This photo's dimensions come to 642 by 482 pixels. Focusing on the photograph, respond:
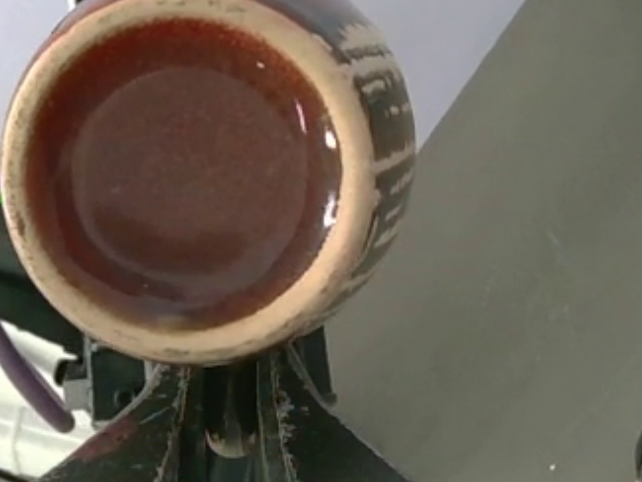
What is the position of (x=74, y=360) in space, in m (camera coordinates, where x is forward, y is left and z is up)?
(0.348, 0.114, -0.055)

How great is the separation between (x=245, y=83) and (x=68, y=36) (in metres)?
0.022

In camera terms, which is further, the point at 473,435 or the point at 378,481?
the point at 473,435

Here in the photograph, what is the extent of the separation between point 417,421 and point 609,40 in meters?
0.330

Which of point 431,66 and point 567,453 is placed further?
point 431,66

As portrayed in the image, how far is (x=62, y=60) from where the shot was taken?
0.091 meters

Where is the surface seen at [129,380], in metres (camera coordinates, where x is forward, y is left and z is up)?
(0.226, 0.057, -0.041)

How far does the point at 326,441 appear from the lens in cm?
9.3

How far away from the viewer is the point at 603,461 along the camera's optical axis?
0.444 m

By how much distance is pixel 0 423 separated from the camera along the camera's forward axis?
0.459 meters

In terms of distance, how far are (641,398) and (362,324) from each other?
292 millimetres

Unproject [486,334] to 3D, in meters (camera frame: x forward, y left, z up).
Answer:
(0.567, -0.118, -0.067)

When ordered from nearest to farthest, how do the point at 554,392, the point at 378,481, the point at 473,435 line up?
the point at 378,481, the point at 554,392, the point at 473,435

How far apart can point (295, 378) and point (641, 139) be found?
48.7 cm

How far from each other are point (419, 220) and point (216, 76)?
0.624m

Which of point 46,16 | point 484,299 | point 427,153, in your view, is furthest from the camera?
point 427,153

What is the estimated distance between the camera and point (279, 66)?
0.090 m

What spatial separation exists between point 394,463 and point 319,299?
51.5cm

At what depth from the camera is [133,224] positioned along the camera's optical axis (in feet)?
0.318

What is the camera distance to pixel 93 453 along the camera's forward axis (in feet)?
0.282

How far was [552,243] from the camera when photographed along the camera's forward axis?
0.561 m

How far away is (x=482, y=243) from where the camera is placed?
620 mm

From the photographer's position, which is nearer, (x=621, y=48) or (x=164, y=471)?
(x=164, y=471)
